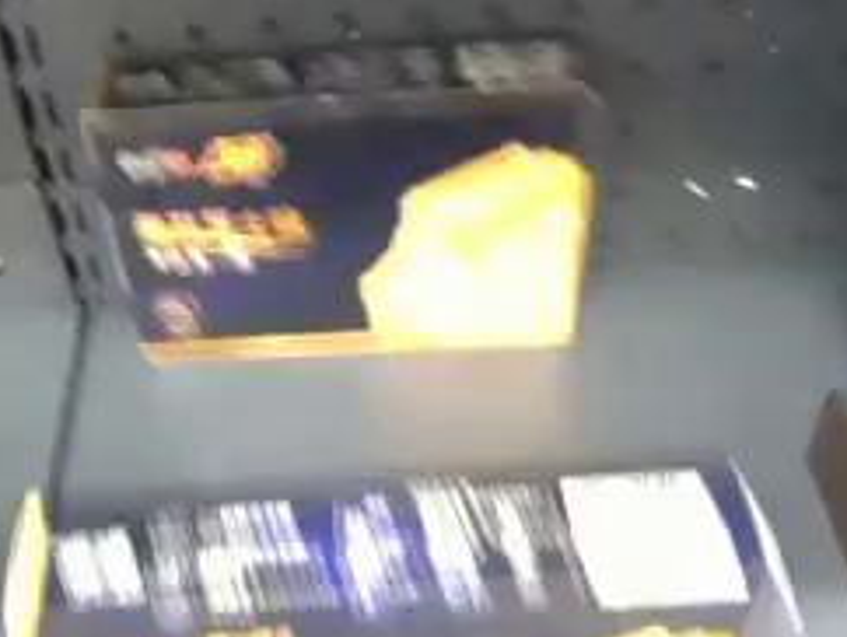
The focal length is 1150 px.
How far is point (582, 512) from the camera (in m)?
0.266
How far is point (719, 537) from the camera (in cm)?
25.9
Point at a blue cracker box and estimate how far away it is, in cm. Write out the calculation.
Location: (348, 183)
Edge pixels: (106, 209), (592, 190)
Size in the image = √((592 − 106)² + (209 − 190)²) = 486 px
Real size ≈ 18.2 cm
Distance from the camera = focal length × real size ÷ size in the image = 1150 × 18.2 ÷ 486 = 43.1 cm
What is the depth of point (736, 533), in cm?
25.9
